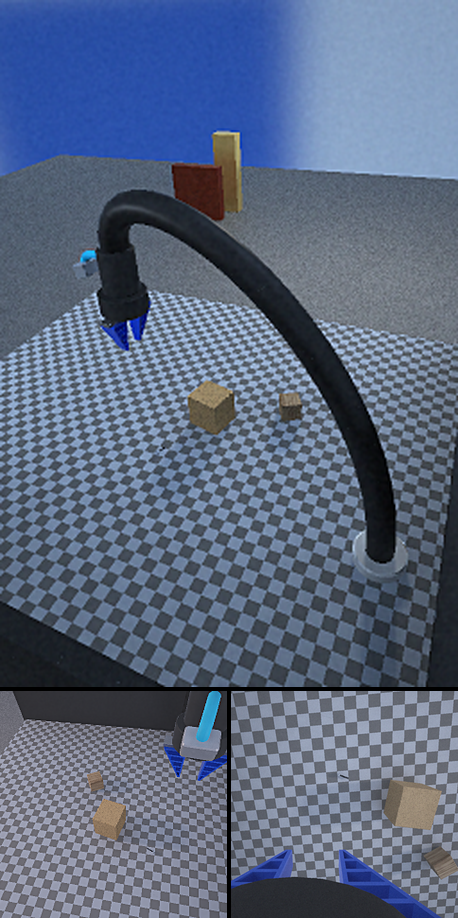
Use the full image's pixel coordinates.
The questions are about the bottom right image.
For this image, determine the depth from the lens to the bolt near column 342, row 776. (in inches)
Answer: 16.3 in
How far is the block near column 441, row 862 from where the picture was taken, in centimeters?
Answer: 44.7 cm
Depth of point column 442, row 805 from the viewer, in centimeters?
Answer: 45.8 cm
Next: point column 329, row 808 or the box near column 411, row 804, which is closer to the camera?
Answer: the box near column 411, row 804
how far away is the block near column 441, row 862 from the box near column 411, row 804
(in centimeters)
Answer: 17.7 cm
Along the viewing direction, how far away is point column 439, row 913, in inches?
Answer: 21.5 in
